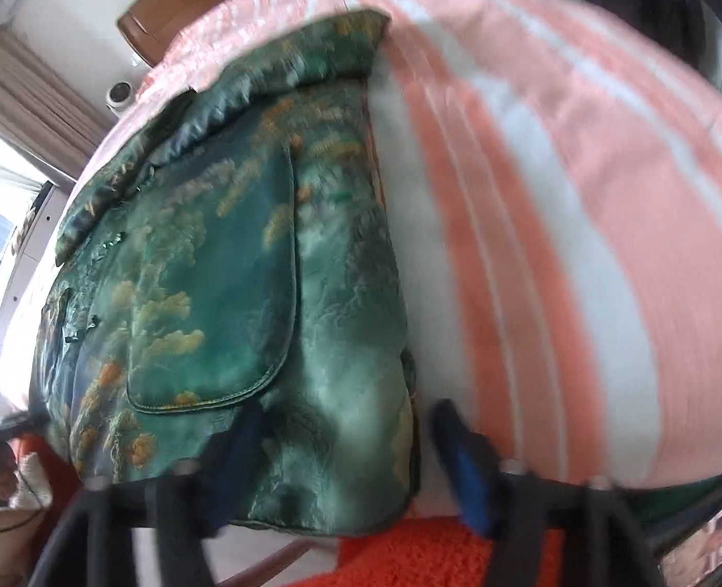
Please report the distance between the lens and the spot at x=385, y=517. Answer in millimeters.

About 77 mm.

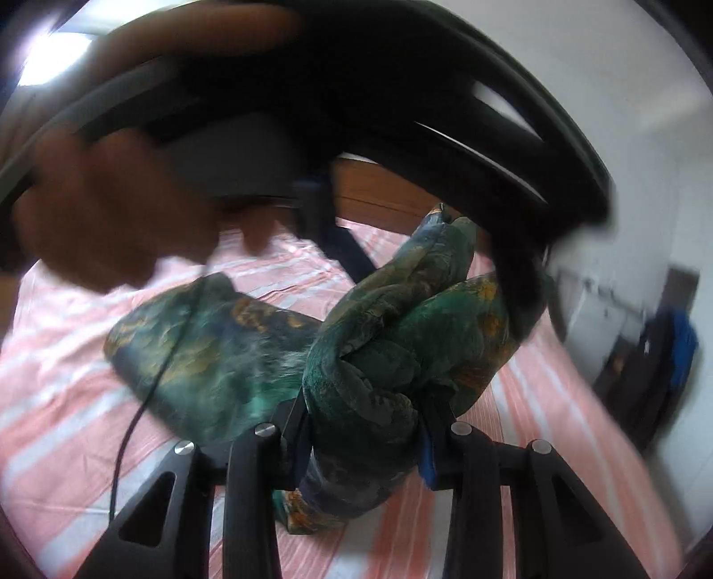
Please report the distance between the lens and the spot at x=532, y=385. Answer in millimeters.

About 494 mm.

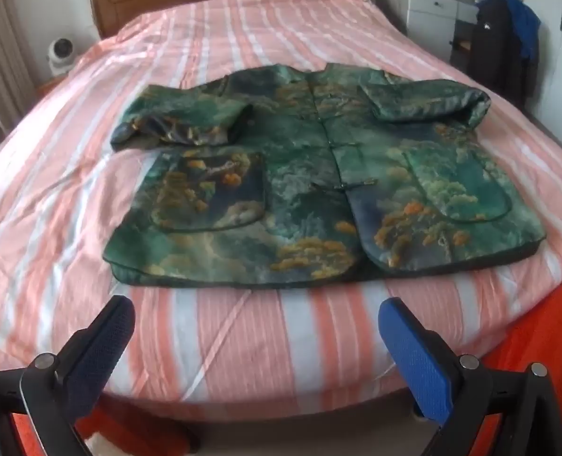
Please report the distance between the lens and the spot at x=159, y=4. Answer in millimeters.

About 1158 mm.

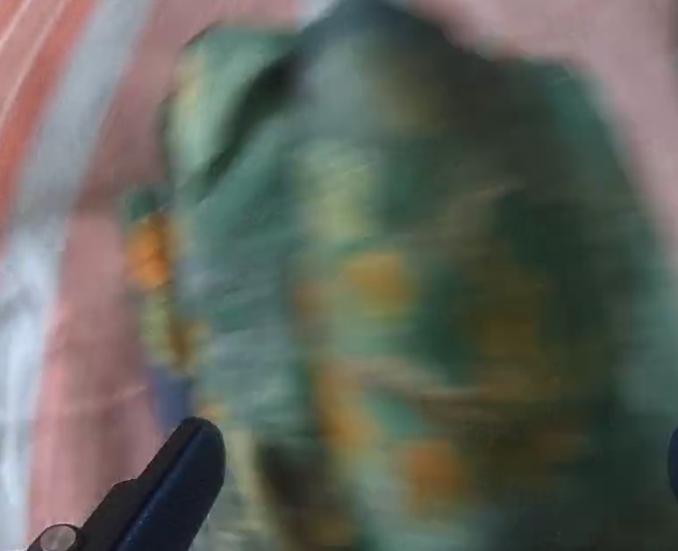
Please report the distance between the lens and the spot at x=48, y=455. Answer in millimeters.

About 154 mm.

